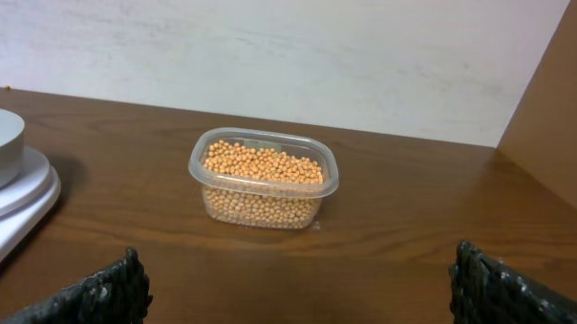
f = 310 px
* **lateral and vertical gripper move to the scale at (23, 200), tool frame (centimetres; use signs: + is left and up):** [+24.9, -7.1]
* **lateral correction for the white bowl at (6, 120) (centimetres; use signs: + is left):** +28.7
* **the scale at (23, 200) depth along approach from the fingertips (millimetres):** 172
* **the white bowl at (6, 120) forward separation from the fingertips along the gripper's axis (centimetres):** 22.5
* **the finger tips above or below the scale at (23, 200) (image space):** below
